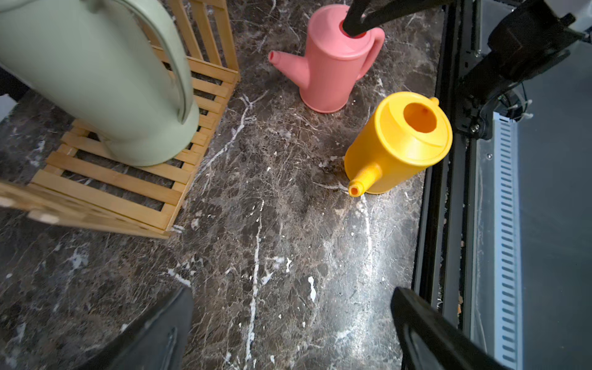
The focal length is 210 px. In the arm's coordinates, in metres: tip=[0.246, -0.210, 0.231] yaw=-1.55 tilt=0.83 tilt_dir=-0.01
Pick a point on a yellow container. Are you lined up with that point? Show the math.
Yellow container: at (404, 140)
Spot straight below the gripper: (286, 273)
Gap right in the picture ≈ 0.132 m
Gap up in the picture ≈ 0.134 m
Picture right, in the arm's axes = (cos(yaw), sin(yaw)) = (cos(-1.55), sin(-1.55)) = (0.021, -1.000)
Picture up, in the arm's axes = (-sin(yaw), cos(yaw)) = (1.000, 0.021)
Move = gap right * picture right + gap up * picture up = 0.132 * (0.021, -1.000) + 0.134 * (1.000, 0.021) = (0.137, -0.129) m
New position = tip + move = (0.246, -0.210) + (0.137, -0.129) = (0.383, -0.339) m
Length of the move = sqrt(0.137^2 + (-0.129)^2) = 0.188 m
Lined up (within 0.02 m)? 0.188 >= 0.02, so no
